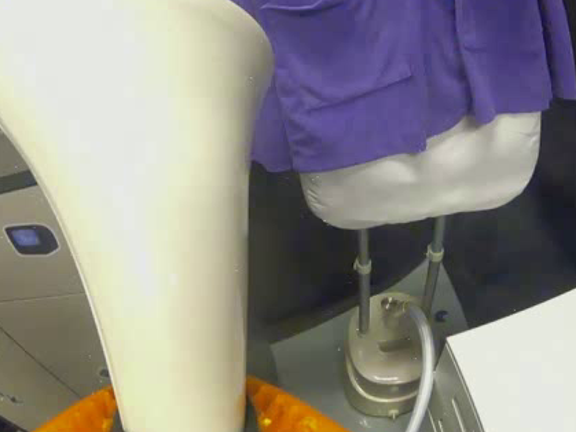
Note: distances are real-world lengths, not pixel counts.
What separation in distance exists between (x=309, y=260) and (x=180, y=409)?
102.3cm

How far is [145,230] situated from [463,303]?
1353mm

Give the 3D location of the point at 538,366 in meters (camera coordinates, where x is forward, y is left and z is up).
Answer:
(0.525, -0.362, -0.237)

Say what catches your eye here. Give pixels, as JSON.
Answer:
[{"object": "white hose", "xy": [425, 383]}]

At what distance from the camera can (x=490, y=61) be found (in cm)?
43.2

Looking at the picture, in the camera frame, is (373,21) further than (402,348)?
No

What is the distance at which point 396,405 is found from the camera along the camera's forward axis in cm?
91.2

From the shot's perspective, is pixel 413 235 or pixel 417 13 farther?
pixel 413 235

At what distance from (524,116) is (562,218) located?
24.02 inches

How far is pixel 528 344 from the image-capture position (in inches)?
22.09

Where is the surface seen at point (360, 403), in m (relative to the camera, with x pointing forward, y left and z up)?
(0.950, -0.189, -0.488)

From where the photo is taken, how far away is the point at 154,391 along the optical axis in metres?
0.101

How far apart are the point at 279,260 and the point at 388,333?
33.1cm

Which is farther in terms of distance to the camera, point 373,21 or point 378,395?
point 378,395

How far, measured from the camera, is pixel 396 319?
1.017 meters

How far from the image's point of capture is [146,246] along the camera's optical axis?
0.339ft

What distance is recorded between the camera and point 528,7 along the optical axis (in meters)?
0.408

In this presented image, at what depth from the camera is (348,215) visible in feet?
1.777
